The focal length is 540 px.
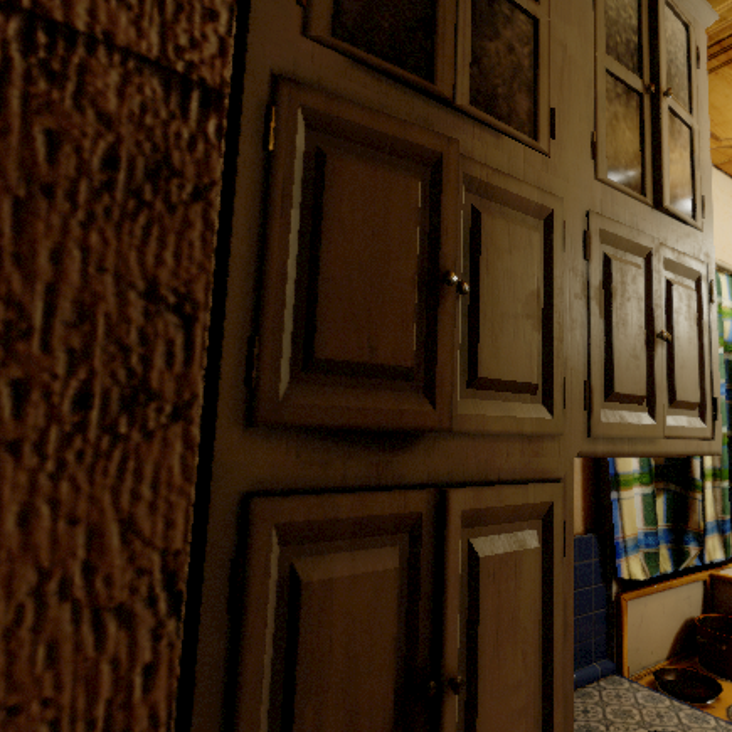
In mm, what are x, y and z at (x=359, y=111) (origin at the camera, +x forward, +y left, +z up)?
(796, 6, 374)

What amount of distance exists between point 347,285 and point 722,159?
2529 mm

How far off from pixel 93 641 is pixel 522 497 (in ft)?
2.19

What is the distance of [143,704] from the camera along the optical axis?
461 millimetres

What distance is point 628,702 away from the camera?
59.3 inches

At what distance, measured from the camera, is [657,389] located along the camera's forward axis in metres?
1.16

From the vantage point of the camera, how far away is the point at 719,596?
2.00m

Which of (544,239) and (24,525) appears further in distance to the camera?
(544,239)

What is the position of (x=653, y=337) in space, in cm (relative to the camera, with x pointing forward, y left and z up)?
(117, -67, 7)

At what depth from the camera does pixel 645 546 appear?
1.82 metres

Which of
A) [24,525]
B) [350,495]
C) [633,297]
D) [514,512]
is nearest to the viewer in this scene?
[24,525]

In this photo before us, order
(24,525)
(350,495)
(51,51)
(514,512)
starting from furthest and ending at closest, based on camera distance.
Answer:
1. (514,512)
2. (350,495)
3. (51,51)
4. (24,525)

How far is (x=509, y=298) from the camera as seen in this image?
0.94m

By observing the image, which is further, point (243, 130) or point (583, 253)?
point (583, 253)

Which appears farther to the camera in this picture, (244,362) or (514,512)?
(514,512)

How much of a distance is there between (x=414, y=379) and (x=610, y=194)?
702mm

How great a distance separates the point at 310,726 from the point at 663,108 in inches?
58.0

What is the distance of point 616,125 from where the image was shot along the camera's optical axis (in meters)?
1.19

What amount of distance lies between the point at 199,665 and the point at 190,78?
62 cm

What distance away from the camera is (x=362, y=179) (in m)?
0.79

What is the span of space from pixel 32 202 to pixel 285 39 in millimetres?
480

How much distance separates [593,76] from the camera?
1.14 m

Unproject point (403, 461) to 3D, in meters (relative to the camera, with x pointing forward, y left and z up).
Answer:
(0.81, -0.06, -0.14)
